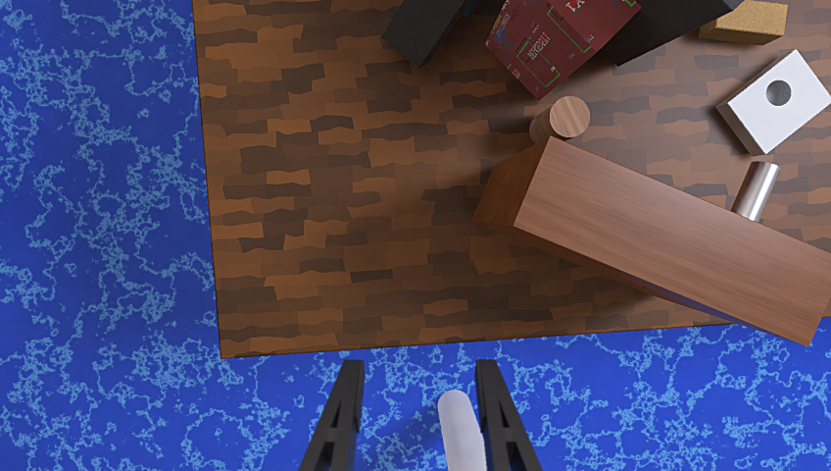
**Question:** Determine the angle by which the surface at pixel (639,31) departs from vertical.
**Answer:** 13°

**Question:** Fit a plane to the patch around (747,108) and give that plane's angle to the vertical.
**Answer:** 90°

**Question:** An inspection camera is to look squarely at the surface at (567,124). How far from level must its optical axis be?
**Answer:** 90°

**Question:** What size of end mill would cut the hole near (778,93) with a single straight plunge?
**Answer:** 2.3 centimeters

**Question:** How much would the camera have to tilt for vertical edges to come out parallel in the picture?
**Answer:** 87°

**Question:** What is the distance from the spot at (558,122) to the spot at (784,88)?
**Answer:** 23.0 centimeters

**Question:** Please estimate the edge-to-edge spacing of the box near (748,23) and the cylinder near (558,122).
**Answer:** 14.5 centimeters

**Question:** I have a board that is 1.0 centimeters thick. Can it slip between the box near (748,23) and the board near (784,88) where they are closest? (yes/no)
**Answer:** Yes

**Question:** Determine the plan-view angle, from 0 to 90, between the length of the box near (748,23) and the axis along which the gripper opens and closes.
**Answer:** 6°

